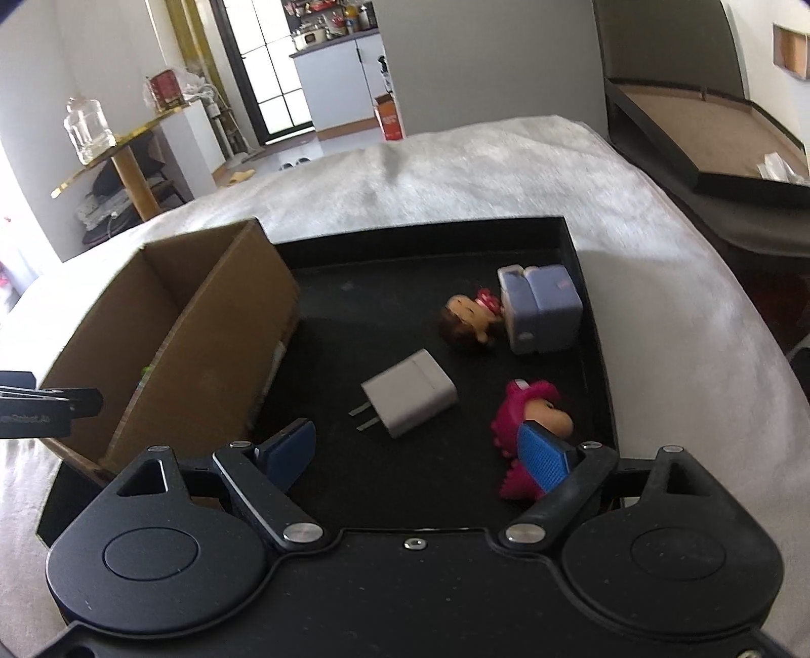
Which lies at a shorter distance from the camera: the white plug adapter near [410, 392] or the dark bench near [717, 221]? The white plug adapter, by the look of it.
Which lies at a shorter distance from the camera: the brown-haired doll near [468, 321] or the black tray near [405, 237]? The brown-haired doll, by the look of it.
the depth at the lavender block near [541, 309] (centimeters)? Roughly 21 centimeters from the viewpoint.
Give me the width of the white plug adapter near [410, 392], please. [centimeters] Somewhere near 5 centimeters.
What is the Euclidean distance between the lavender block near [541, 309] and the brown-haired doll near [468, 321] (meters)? They're about 0.05 meters apart.
